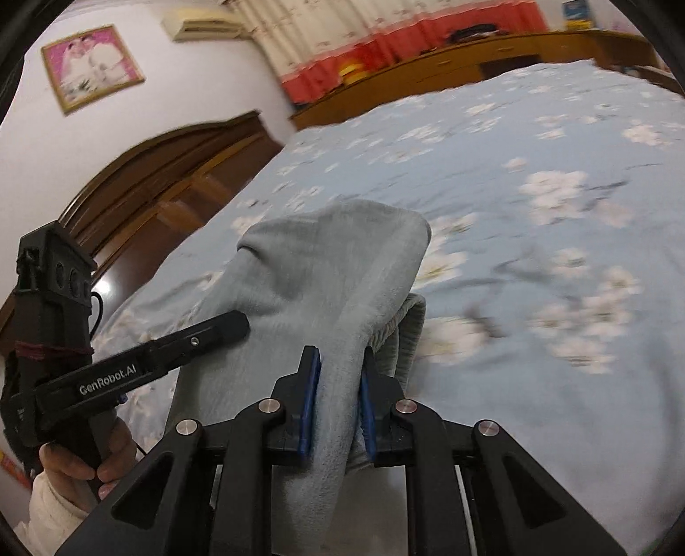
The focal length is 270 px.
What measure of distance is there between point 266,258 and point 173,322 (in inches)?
19.82

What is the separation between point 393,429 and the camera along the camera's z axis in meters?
0.065

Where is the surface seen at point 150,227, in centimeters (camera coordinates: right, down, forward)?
(-76.8, -20.7, 87.2)

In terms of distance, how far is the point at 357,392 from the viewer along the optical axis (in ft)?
0.270

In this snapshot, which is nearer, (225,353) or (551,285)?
(225,353)

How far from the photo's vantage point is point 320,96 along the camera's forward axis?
202.7 centimetres

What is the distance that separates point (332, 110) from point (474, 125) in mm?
1846

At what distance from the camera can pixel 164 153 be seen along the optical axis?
1.030 meters

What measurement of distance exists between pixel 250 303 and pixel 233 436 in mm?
89

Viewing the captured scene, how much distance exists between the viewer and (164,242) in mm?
899

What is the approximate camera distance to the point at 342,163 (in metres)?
0.768

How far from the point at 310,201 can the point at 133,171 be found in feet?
3.103

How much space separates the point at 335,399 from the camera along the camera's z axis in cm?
7.9

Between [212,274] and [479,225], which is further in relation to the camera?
[212,274]

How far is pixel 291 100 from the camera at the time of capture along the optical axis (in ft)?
7.145

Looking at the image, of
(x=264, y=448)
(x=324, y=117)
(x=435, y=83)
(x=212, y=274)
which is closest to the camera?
(x=264, y=448)

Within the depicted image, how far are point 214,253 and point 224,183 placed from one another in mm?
740

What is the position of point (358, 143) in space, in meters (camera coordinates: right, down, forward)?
(0.057, -0.478, 0.880)

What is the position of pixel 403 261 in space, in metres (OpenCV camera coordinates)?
(0.026, -0.007, 0.113)

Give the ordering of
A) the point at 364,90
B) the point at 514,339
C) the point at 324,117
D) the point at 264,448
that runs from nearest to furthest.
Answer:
the point at 264,448 → the point at 514,339 → the point at 364,90 → the point at 324,117

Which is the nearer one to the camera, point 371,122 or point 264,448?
point 264,448

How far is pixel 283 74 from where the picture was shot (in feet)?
6.456

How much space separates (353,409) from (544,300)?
7.94 inches
